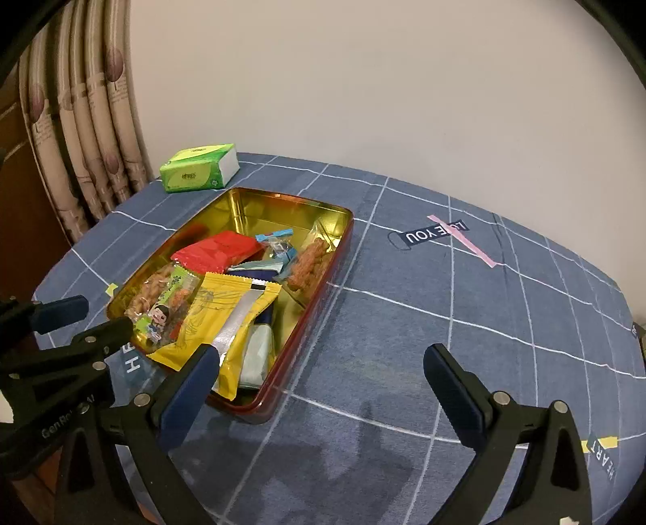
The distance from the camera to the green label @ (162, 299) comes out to 19 cm.
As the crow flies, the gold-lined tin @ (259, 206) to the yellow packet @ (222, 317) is 20 cm.
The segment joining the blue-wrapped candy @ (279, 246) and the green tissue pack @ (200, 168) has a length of 25 cm.
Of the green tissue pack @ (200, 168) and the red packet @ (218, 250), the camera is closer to the red packet.
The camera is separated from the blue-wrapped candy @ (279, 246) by 26 cm.
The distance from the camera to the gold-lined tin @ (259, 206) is 32 cm.
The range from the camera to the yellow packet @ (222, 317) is 17 cm.
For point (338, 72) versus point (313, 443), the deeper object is point (338, 72).
